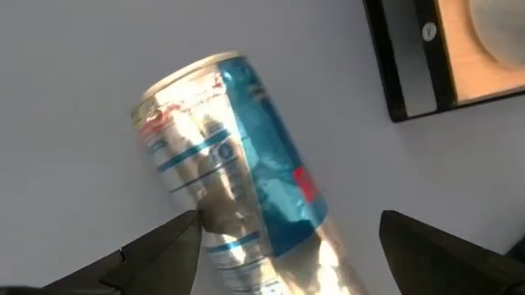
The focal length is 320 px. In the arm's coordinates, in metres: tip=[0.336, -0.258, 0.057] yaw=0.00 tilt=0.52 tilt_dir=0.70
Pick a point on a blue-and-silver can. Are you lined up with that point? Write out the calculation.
Blue-and-silver can: at (239, 177)
Going straight down, the gripper lands at: (291, 223)
Gap right in the picture ~ -0.018 m
Gap up in the picture ~ 0.016 m
Picture right, in the arm's axes = (cos(yaw), sin(yaw)) = (cos(0.00), sin(0.00)) = (1.000, 0.000)
Picture up, in the arm's axes = (-sin(yaw), cos(yaw)) = (0.000, 1.000)
Move = gap right * picture right + gap up * picture up = -0.018 * (1.000, 0.000) + 0.016 * (0.000, 1.000) = (-0.018, 0.016) m
Target = tip + move = (0.336, -0.258) + (-0.018, 0.016) = (0.318, -0.242) m
Length of the move = sqrt((-0.018)**2 + 0.016**2) = 0.024 m
Lined up (within 0.02 m)? 0.024 >= 0.02, so no
